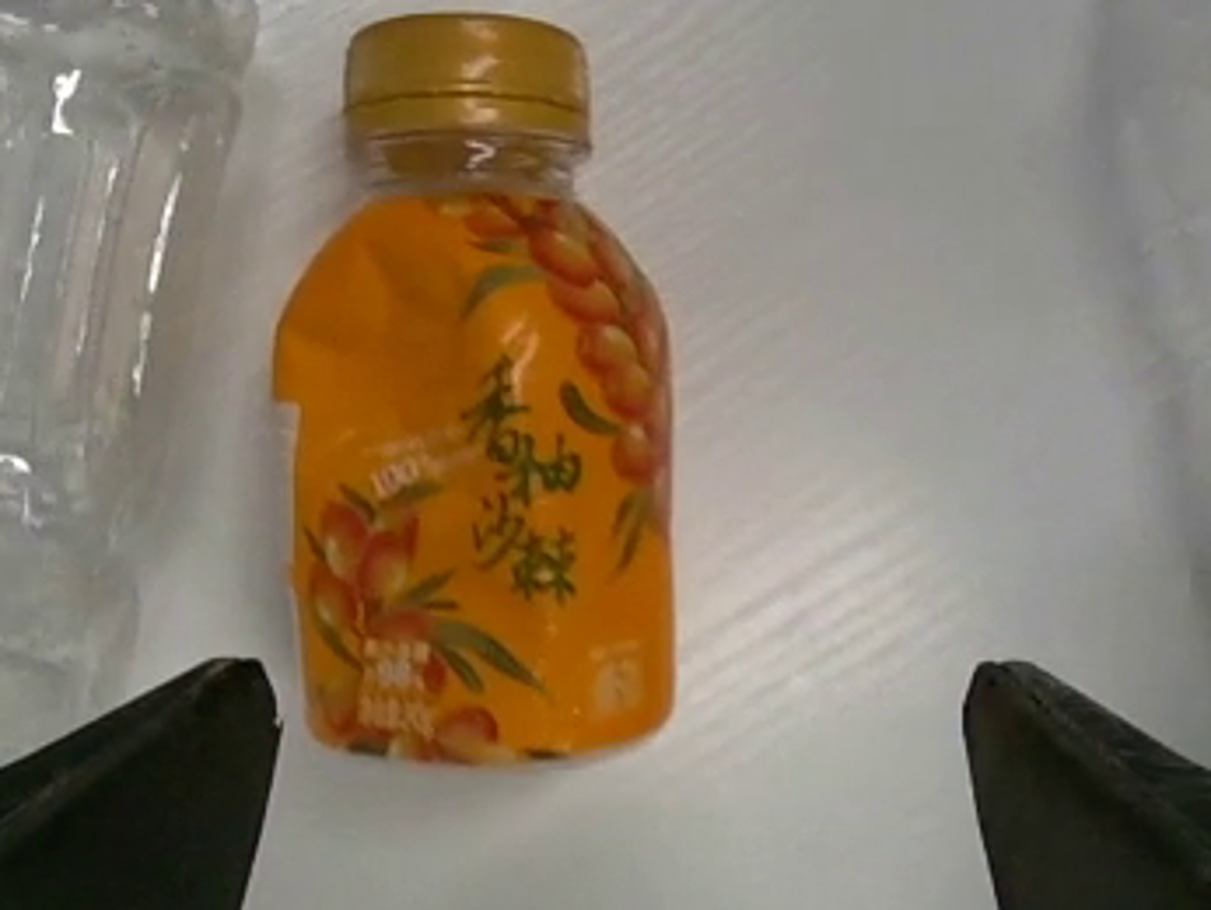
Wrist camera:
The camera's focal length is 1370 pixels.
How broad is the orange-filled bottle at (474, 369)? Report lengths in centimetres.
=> About 6.4 cm.
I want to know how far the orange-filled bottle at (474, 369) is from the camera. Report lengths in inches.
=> About 7.9 in from the camera.
